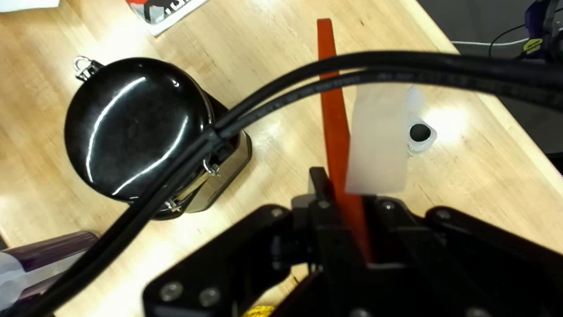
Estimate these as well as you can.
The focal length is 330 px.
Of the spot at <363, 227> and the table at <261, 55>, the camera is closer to the spot at <363, 227>.
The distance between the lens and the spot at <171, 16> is 43.5 centimeters.
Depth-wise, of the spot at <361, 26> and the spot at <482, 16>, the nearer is the spot at <361, 26>.
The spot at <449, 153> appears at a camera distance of 41.5 centimeters.
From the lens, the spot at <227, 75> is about 42.9 centimeters away.
